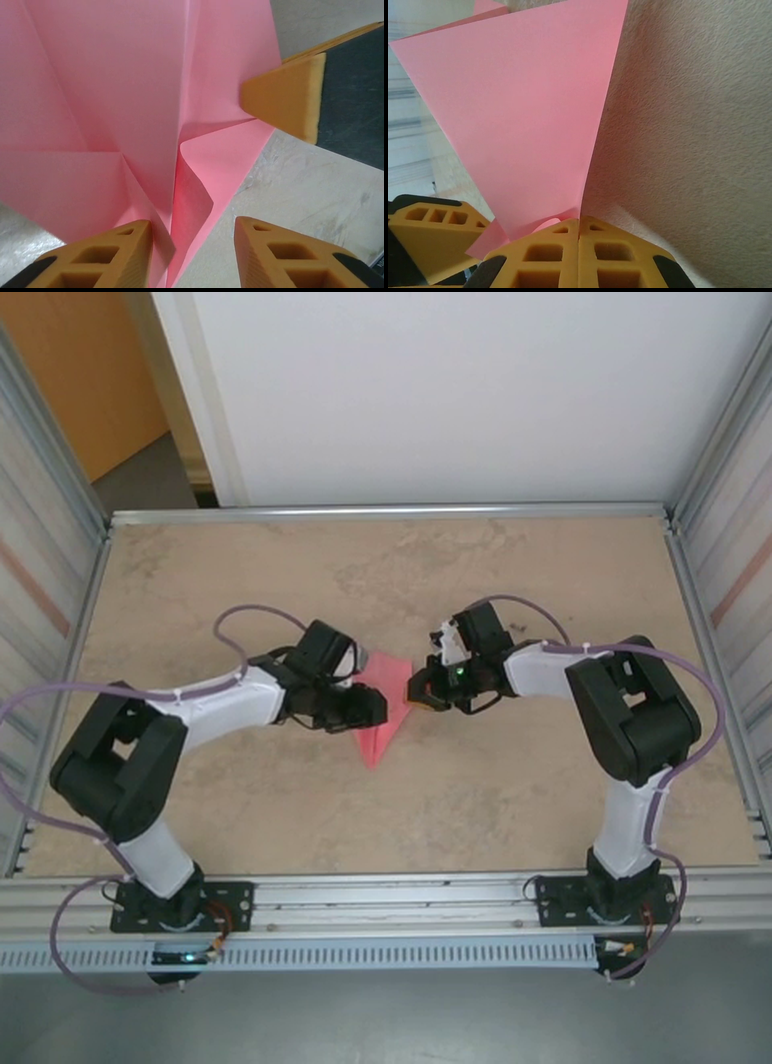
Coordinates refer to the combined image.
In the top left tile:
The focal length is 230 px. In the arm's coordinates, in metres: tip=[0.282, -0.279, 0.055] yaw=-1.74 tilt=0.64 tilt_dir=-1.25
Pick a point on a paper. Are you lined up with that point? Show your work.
Paper: pixel (120, 108)
Where the gripper would land if lowered straight down: (165, 206)
Error right in the picture ≈ -0.019 m
Error up in the picture ≈ 0.047 m
Picture right, in the arm's axes = (cos(yaw), sin(yaw)) = (cos(-1.74), sin(-1.74)) = (-0.168, -0.986)
Picture up, in the arm's axes = (-sin(yaw), cos(yaw)) = (0.986, -0.168)
Move = error right × picture right + error up × picture up = -0.019 × (-0.168, -0.986) + 0.047 × (0.986, -0.168) = (0.050, 0.011) m
Target = tip + move = (0.282, -0.279) + (0.050, 0.011) = (0.332, -0.268) m
Distance to move = √(0.050² + 0.011²) = 0.051 m
Lined up (within 0.02 m)? 0.051 ≥ 0.02, so no
